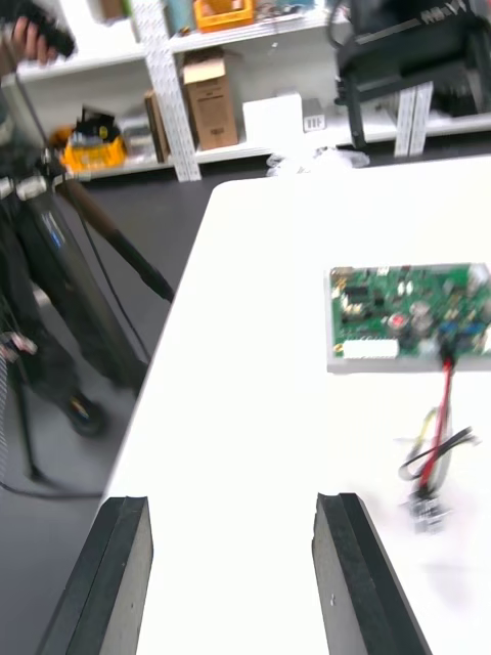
> Is the spot at column 81, row 413 or is the spot at column 269, row 44 the farther one from the camera?
spot at column 269, row 44
> What depth does the camera see the spot at column 225, row 154 at? (in centimetres)
262
> The spot at column 154, row 117 is how far from the camera? (in centimetres)
252
> between the spot at column 332, row 182 and the spot at column 161, row 117 which is further from camera
spot at column 161, row 117
> How far is the spot at column 287, row 153 from me, looking through this camera? (in centimetres)
257
